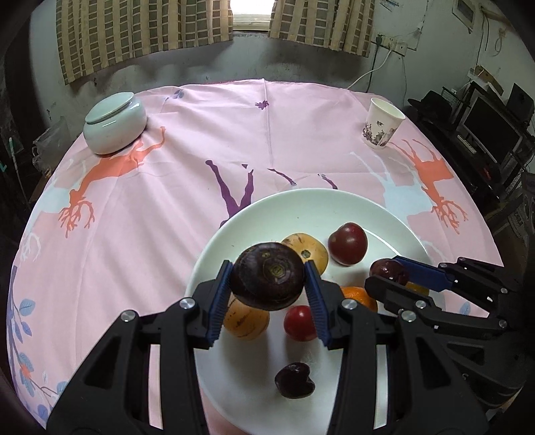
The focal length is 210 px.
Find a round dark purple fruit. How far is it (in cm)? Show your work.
Location: (268, 272)
Edges: (233, 266), (303, 285)
Apparent size = √((303 - 233)² + (285 - 266)²) = 73 px
Actual size ≈ 4.0 cm
Depth = focal length · actual size / apparent size = 210 · 4.0 / 73 = 11.5 cm
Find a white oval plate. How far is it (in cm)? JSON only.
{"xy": [236, 372], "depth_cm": 13.1}
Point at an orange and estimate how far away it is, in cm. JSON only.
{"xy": [357, 293], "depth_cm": 14.5}
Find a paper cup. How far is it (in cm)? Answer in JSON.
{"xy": [383, 119], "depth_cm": 28.9}
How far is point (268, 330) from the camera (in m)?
0.159
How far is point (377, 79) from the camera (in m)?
0.836
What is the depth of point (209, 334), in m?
0.067
